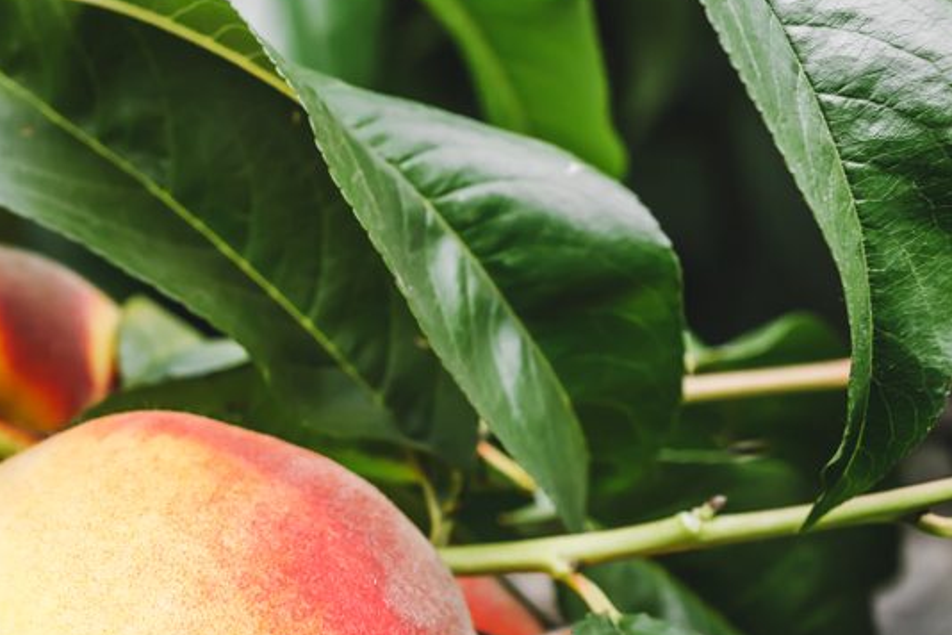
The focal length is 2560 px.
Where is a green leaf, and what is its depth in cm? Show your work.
Location: (516, 277)
Edge pixels: (302, 70), (655, 448)
Apparent size = √((655 − 302)² + (448 − 70)²) = 517 px
True size ≈ 6.3 cm
Depth = focal length × true size / apparent size = 2560 × 6.3 / 517 = 31.2 cm
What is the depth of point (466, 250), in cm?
31.0
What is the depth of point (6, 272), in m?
0.357
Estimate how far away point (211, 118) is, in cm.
32.1
